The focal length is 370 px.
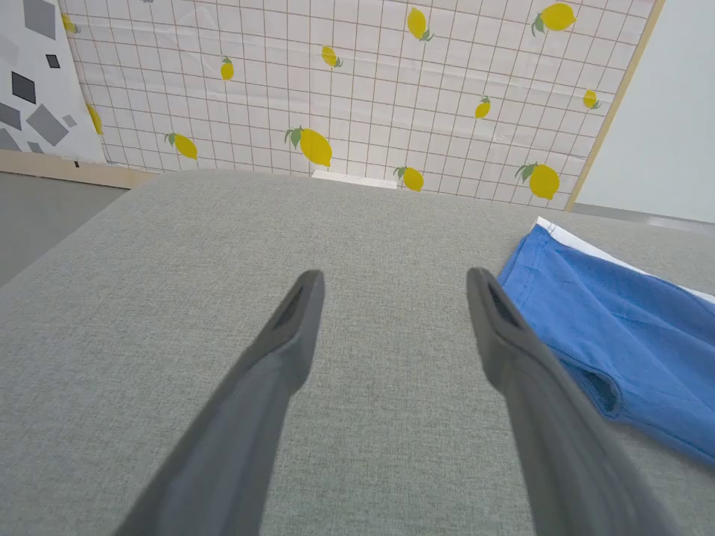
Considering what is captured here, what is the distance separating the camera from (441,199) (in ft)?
1.379

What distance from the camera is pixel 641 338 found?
9.11 inches

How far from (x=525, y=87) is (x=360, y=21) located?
0.378m

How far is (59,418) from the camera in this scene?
0.624ft

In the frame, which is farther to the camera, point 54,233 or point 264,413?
point 54,233

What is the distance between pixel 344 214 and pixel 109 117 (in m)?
0.868

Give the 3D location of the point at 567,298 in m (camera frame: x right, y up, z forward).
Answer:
(0.151, -0.022, 0.253)

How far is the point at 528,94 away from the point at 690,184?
0.687 metres

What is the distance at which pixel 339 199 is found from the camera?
1.277 ft

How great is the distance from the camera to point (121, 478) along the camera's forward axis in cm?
17.0

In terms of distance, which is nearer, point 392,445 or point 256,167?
point 392,445

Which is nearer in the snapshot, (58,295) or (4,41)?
(58,295)

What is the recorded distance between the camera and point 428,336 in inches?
9.37

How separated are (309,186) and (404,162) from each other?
0.531m

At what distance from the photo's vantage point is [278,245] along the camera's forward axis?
1.012 ft

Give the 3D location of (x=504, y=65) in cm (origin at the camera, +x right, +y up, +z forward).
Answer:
(31.1, 43.0, 73.1)

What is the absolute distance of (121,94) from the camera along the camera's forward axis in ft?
2.822

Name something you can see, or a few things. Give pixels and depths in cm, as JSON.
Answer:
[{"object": "lemon-patterned wall", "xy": [351, 89], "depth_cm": 79.8}, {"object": "garment", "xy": [651, 342], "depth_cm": 23.0}]
